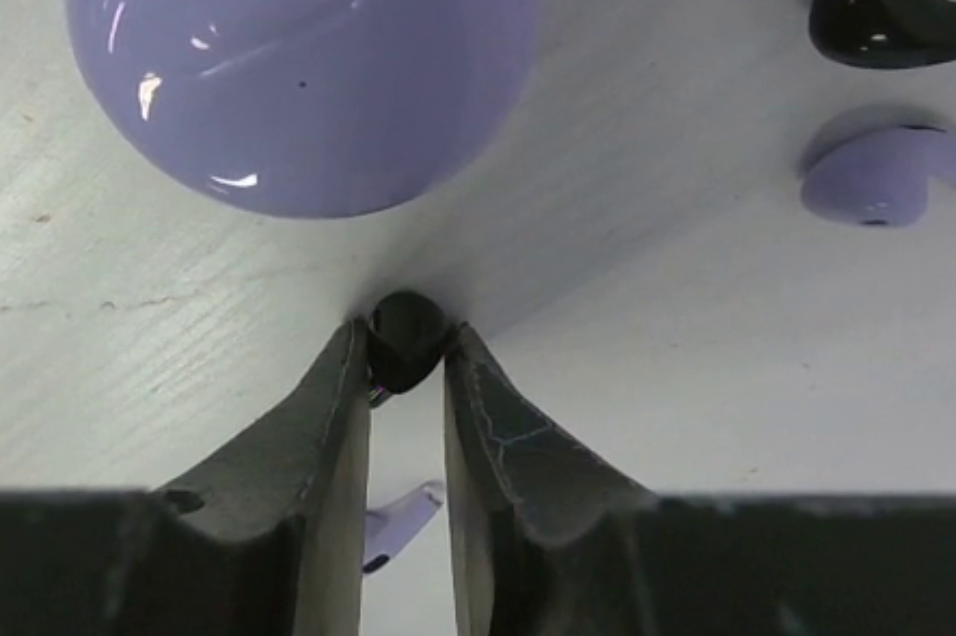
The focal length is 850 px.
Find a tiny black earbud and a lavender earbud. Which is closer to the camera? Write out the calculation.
Tiny black earbud: pixel (881, 11), depth ~ 9.3 cm
Lavender earbud: pixel (866, 180), depth ~ 11.6 cm
Comparison: 9.3 < 11.6
Closer: tiny black earbud
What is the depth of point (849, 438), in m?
0.181
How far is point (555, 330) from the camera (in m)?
0.149
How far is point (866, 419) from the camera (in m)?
0.175
